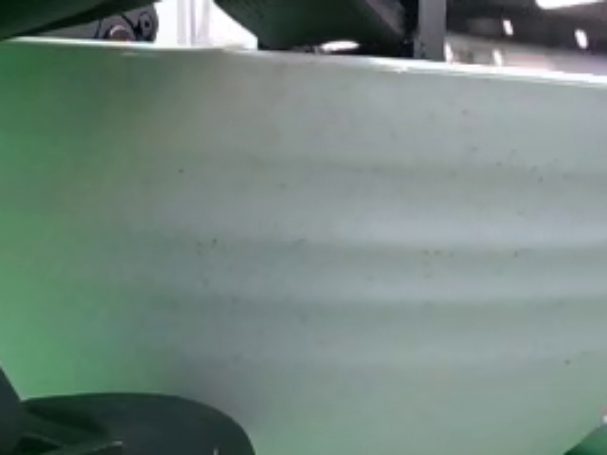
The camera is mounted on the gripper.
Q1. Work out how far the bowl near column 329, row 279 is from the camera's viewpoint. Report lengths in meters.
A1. About 0.105 m.

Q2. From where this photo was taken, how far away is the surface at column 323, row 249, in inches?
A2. About 4.1 in.

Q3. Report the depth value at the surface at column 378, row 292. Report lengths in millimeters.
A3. About 106 mm.

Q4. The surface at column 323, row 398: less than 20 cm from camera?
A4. Yes.

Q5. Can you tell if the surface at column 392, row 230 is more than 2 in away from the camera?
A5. Yes.

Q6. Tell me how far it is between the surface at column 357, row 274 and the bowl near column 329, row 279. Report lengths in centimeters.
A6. About 0.3 cm.

